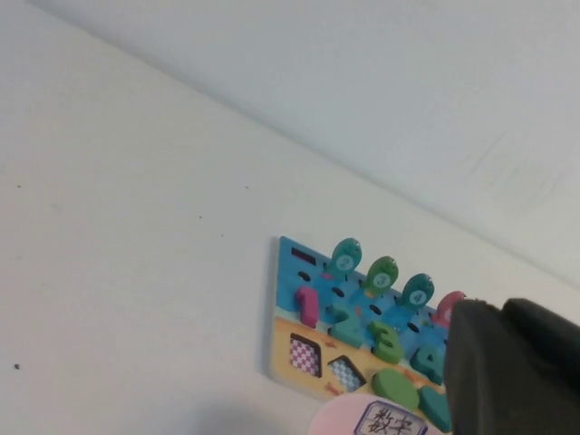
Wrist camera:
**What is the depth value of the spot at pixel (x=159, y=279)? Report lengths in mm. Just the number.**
359

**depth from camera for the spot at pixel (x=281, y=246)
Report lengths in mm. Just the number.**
457

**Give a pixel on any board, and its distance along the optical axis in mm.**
(x=287, y=265), 440mm

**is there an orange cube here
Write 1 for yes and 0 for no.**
0

